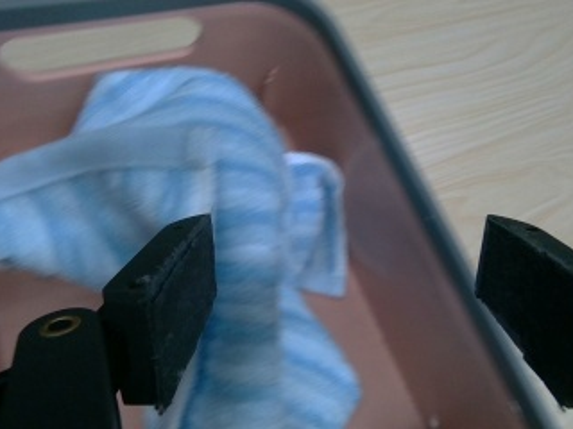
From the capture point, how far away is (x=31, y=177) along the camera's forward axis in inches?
6.37

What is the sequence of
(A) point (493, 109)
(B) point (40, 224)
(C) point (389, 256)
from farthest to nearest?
1. (A) point (493, 109)
2. (C) point (389, 256)
3. (B) point (40, 224)

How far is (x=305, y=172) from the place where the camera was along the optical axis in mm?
212

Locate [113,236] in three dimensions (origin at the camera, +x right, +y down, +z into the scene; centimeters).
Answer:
(-6.9, 0.9, 16.0)

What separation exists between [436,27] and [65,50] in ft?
0.92

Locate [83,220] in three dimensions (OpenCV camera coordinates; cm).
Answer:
(-8.1, 0.3, 16.2)

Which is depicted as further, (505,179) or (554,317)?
(505,179)

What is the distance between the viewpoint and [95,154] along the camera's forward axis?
15.5cm

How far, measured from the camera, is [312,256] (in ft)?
0.73

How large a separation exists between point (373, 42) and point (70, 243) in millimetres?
256

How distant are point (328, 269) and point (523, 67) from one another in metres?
0.27

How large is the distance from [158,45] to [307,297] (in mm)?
190

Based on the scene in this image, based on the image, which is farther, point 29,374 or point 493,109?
point 493,109

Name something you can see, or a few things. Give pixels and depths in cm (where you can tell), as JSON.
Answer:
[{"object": "basket wall", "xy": [409, 295], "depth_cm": 19.9}, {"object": "cloth", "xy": [230, 249]}]

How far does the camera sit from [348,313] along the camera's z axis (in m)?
0.23

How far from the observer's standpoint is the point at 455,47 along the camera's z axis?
31.9 centimetres

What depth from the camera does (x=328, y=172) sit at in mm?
213

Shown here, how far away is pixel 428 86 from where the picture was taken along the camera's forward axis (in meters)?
0.30
